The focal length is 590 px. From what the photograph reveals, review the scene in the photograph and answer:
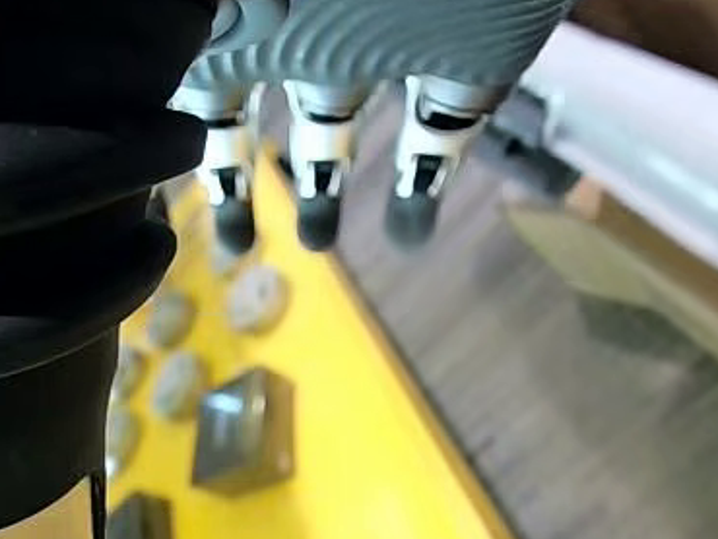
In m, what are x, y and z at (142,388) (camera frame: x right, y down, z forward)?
(-0.277, 0.158, 0.728)

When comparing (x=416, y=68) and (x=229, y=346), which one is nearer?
(x=416, y=68)

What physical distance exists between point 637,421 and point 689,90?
1.627ft

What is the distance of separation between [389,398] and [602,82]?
36.4 cm

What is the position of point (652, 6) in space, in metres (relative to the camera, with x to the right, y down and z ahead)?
(0.078, -0.071, 0.184)

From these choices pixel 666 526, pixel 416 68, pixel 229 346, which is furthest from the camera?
pixel 229 346

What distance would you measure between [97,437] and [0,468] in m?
0.014

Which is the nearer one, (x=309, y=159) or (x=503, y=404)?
(x=309, y=159)

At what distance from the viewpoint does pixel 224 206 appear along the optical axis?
0.500ft

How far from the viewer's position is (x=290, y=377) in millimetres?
570

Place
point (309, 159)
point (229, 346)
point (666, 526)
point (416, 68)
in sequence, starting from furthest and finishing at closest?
point (229, 346) > point (666, 526) > point (309, 159) > point (416, 68)

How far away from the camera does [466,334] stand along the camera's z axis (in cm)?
72.1

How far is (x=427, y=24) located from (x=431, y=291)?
27.12 inches

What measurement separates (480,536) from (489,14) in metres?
0.379

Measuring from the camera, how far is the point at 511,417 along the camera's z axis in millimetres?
640

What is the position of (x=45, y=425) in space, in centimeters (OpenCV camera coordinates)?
(-3.2, 1.6, 5.6)

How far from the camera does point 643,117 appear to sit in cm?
14.5

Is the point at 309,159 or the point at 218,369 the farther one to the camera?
the point at 218,369

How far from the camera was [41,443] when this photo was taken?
0.056m

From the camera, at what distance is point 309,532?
476mm

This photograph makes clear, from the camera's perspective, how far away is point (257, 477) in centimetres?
52.4

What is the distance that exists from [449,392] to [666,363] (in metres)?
0.209

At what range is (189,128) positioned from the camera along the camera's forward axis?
65mm
